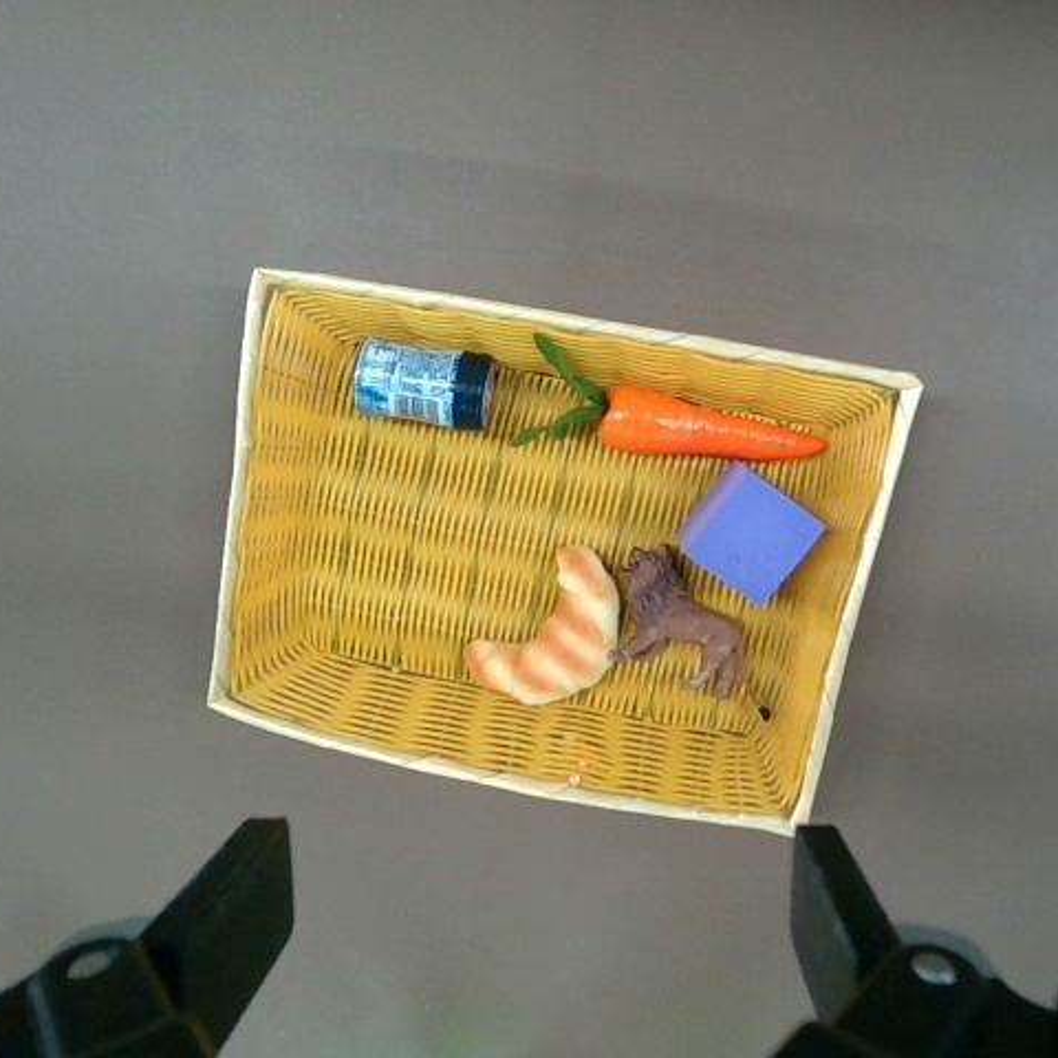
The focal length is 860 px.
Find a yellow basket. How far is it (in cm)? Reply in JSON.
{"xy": [252, 554], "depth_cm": 53.8}
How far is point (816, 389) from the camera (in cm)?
50.3
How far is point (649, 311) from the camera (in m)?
0.551
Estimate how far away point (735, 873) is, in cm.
61.3
